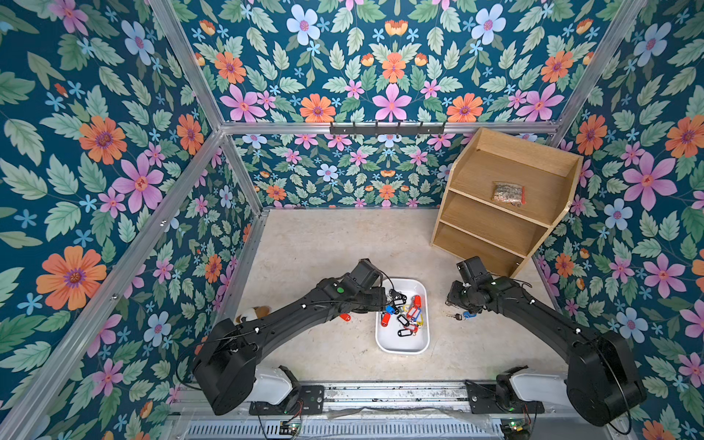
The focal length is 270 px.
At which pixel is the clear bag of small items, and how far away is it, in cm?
(514, 194), 79.1 cm
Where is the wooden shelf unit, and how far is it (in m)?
(505, 195), 0.799 m
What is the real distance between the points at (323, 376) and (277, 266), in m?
0.45
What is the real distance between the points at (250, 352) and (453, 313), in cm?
68.9
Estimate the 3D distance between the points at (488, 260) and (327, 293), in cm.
70.7
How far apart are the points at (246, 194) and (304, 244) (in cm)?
35.1
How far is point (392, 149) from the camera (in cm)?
104.0
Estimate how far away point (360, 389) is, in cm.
77.7
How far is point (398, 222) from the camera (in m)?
1.19
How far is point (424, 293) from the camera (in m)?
0.90
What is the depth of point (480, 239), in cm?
91.4
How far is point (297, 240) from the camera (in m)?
1.12
